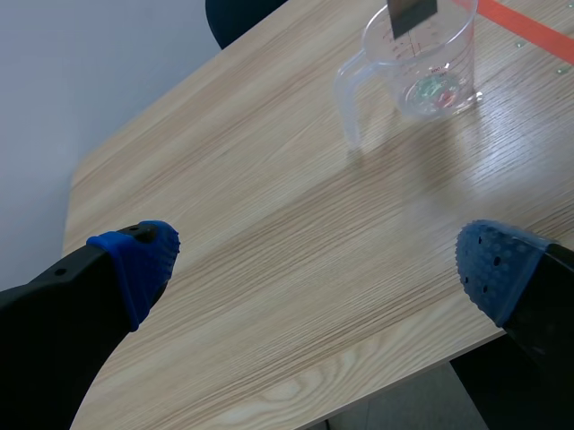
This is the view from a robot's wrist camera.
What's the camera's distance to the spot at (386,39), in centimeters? Somewhere near 33 cm.
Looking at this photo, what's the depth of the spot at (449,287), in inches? It's roughly 10 in from the lens.
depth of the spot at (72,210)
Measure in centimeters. Roughly 60 cm.
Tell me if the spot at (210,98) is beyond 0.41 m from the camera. Yes
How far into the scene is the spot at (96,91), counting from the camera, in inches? The camera is 28 in from the spot at (96,91).
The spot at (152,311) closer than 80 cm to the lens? Yes
